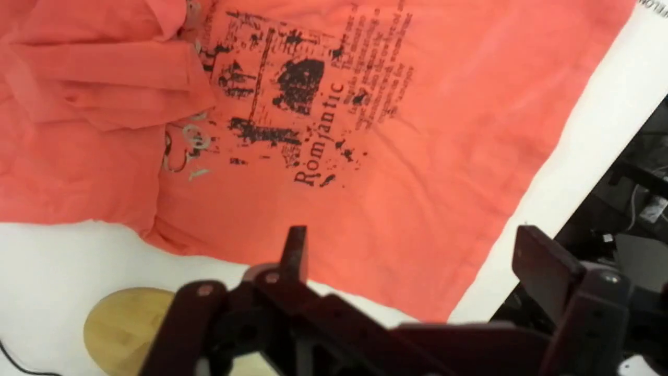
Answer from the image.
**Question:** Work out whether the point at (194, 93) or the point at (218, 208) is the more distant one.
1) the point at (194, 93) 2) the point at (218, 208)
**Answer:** 2) the point at (218, 208)

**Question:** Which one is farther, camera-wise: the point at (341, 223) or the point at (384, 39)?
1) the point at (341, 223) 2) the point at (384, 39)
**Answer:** 1) the point at (341, 223)

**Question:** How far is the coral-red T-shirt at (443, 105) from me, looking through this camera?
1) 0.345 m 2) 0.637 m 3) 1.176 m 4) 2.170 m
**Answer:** 1) 0.345 m

